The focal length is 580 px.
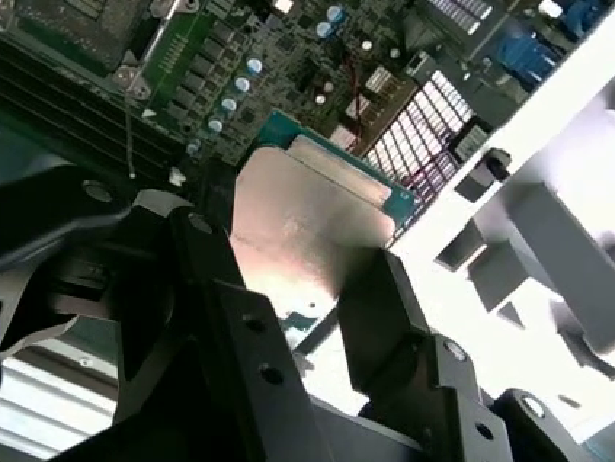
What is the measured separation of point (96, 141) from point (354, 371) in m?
0.258

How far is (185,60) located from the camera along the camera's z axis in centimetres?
31.8

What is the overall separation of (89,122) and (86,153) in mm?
20

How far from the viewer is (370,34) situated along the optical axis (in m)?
0.318

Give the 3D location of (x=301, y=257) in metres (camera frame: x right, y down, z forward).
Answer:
(-0.002, 0.007, 0.152)

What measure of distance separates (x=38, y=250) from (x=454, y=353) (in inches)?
3.21

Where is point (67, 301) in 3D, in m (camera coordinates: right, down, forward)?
(-0.042, 0.012, 0.098)

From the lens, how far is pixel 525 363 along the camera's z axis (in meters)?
0.483

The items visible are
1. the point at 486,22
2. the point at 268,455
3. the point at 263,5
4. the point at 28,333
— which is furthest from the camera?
the point at 263,5

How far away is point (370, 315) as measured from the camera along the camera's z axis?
14.2cm

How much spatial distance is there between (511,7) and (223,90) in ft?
0.542

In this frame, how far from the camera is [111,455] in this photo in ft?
0.201

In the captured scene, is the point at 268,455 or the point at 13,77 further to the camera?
the point at 13,77

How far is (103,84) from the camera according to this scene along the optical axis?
1.050 ft

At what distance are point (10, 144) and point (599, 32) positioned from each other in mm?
295

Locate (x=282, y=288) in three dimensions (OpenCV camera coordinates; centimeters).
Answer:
(-0.7, 1.6, 15.6)

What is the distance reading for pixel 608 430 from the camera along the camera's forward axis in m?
1.809

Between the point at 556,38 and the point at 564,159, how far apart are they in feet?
0.624

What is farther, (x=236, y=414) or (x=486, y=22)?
(x=486, y=22)

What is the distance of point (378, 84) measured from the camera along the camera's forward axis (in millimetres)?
316

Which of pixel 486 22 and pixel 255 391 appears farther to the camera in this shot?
pixel 486 22

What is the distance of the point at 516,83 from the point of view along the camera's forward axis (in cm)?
21.3

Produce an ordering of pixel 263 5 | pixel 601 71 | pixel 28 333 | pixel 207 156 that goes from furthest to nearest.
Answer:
pixel 207 156 > pixel 263 5 > pixel 601 71 > pixel 28 333
